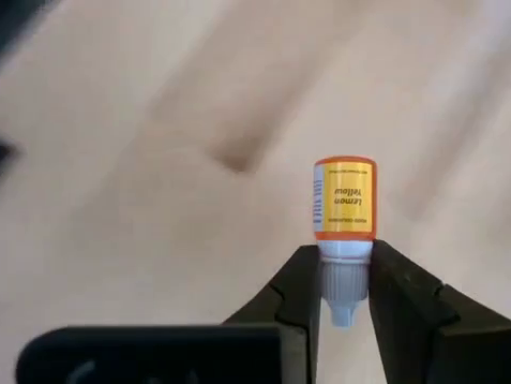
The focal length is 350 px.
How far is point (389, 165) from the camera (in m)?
0.175
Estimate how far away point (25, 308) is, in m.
0.124
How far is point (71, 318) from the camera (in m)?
0.130
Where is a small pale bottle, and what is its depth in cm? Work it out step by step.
Pixel: (344, 203)
Opposite edges: (344, 156), (344, 326)
Apparent size = 326 - 156 = 170 px
True size: about 4.7 cm
Distance = focal length * true size / apparent size = 350 * 4.7 / 170 = 9.7 cm
